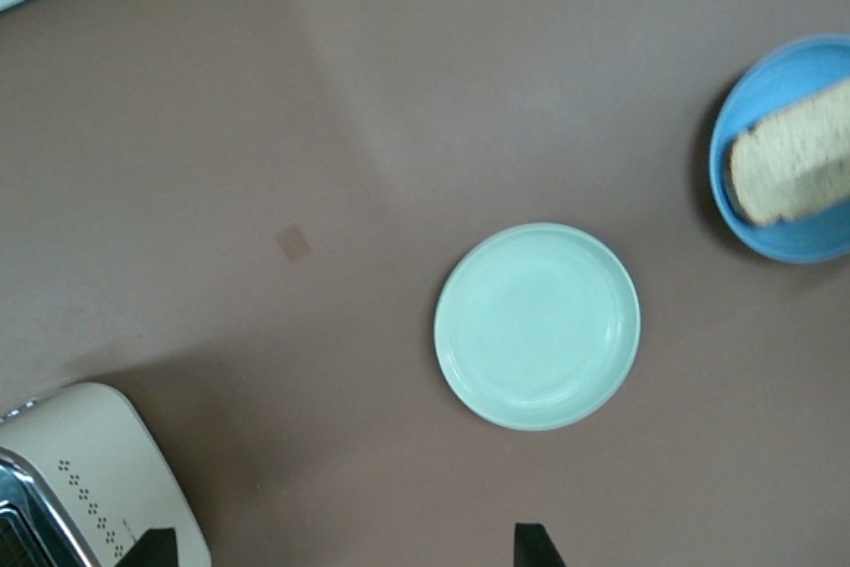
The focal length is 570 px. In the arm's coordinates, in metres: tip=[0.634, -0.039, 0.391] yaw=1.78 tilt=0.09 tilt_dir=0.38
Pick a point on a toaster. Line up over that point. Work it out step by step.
Toaster: at (27, 507)
Going straight down, the gripper lands at: (368, 315)
Error right in the image: about -0.237 m
Error up in the image: about -0.100 m
Image right, in the arm's axes = (cos(yaw), sin(yaw)) = (cos(1.78), sin(1.78)) = (-0.208, 0.978)
Image up, in the arm's axes = (-sin(yaw), cos(yaw)) = (-0.978, -0.208)
Move = error right * image right + error up * image up = -0.237 * (-0.208, 0.978) + (-0.100) * (-0.978, -0.208) = (0.147, -0.211) m
Goal = tip + move = (0.634, -0.039) + (0.147, -0.211) = (0.781, -0.250) m
Distance to move = sqrt(0.147^2 + (-0.211)^2) = 0.257 m
Lined up before the move (within 0.02 m)? 0.257 >= 0.02, so no
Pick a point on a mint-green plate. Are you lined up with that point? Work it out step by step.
Mint-green plate: at (538, 317)
Going straight down, the gripper lands at: (368, 315)
Error right in the image: about 0.165 m
Error up in the image: about -0.003 m
Image right, in the arm's axes = (cos(yaw), sin(yaw)) = (cos(1.78), sin(1.78)) = (-0.208, 0.978)
Image up, in the arm's axes = (-sin(yaw), cos(yaw)) = (-0.978, -0.208)
Move = error right * image right + error up * image up = 0.165 * (-0.208, 0.978) + (-0.003) * (-0.978, -0.208) = (-0.031, 0.162) m
Goal = tip + move = (0.634, -0.039) + (-0.031, 0.162) = (0.603, 0.123) m
Distance to move = sqrt((-0.031)^2 + 0.162^2) = 0.165 m
Lined up (within 0.02 m)? 0.165 >= 0.02, so no
